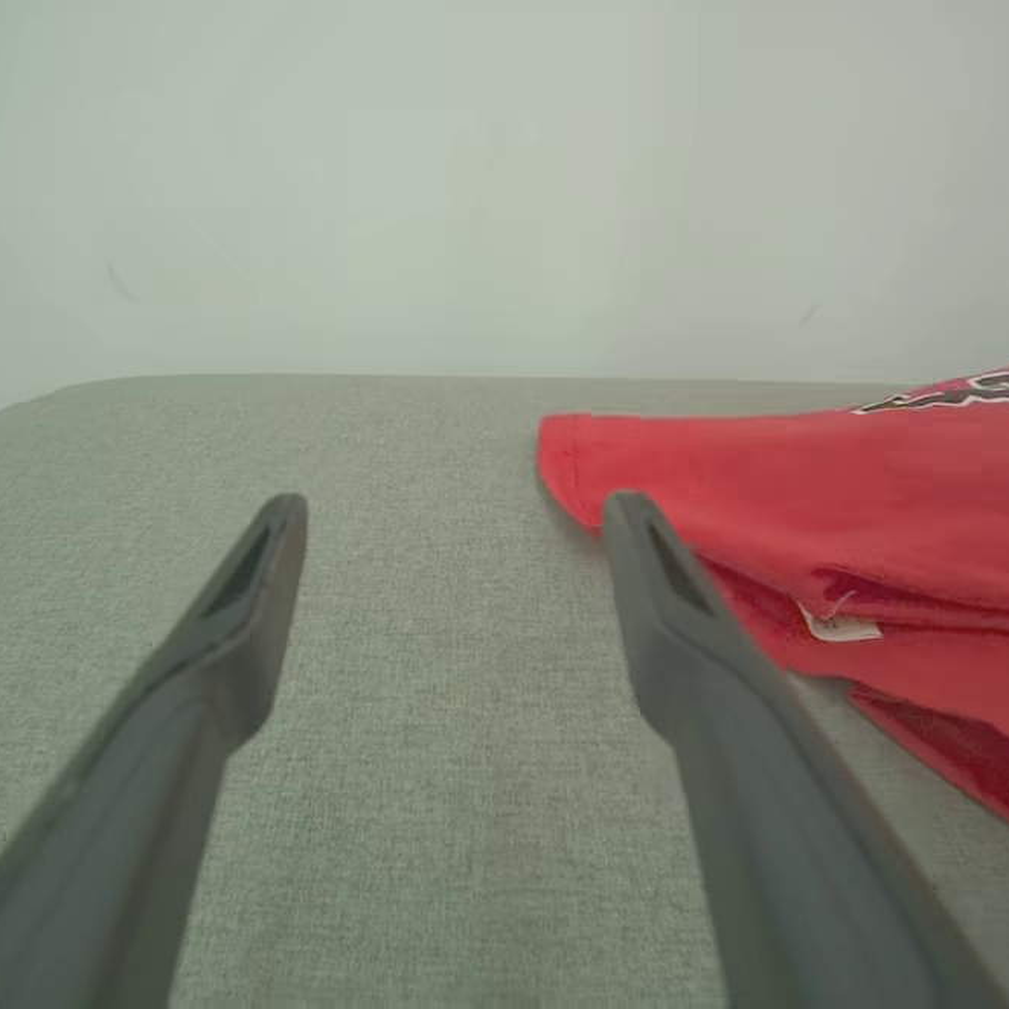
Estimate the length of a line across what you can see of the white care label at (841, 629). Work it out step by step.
Actual span ≈ 2.5 cm
Edges: (806, 622), (880, 637)
Span in the image = √((880 - 806)² + (637 - 622)²) = 76 px
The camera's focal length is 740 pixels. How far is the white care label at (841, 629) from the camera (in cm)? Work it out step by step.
Distance from the camera = focal length × actual span / span in the image = 740 × 2.5 / 76 = 24.3 cm
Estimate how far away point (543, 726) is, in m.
0.238
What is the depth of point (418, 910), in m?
0.195
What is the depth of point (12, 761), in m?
0.232
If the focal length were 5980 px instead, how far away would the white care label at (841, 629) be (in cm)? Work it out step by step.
Distance from the camera = focal length × actual span / span in the image = 5980 × 2.5 / 76 = 196.7 cm
